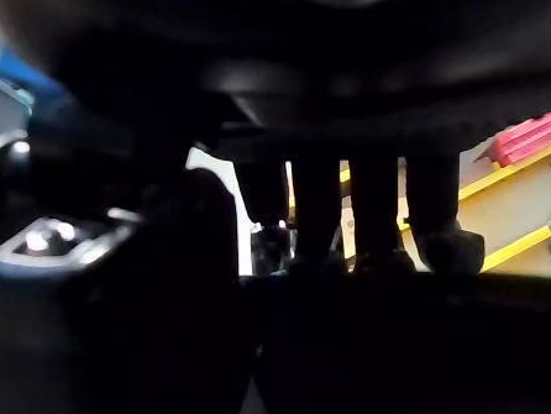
Q: How far into the scene is pixel [66, 235], counting from the camera? Use m. A rough figure will do.
A: 0.05 m
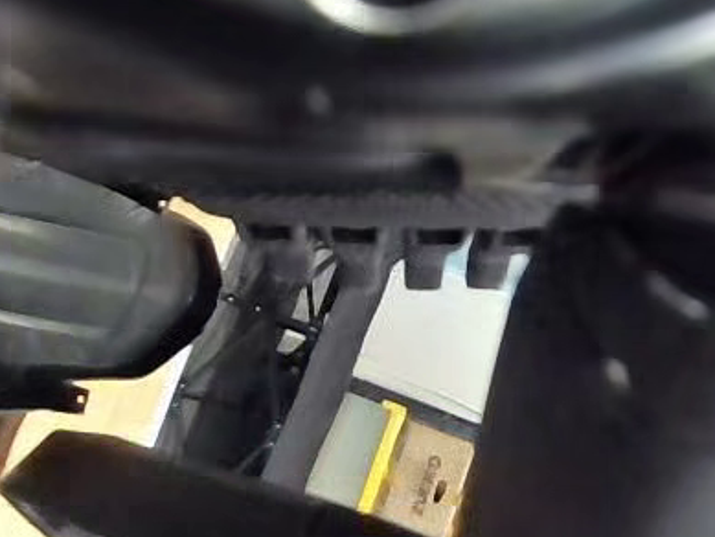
Q: How far into the scene is pixel [103, 440], counting from the camera? Use m. A rough figure will do.
A: 0.12 m
